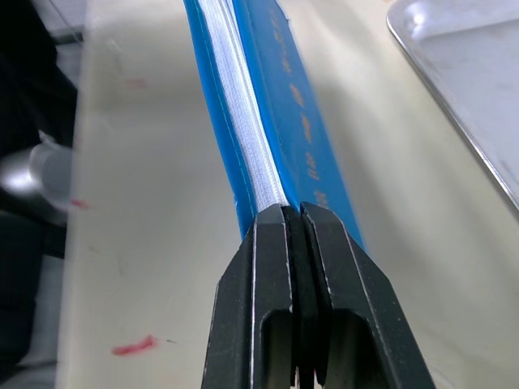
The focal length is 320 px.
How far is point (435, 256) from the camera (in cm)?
17.0
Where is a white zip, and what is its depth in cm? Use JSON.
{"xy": [220, 36], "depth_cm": 12.2}
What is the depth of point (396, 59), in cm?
25.1
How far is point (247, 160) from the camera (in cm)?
10.6
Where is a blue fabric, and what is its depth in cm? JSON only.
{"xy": [212, 84], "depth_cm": 11.9}
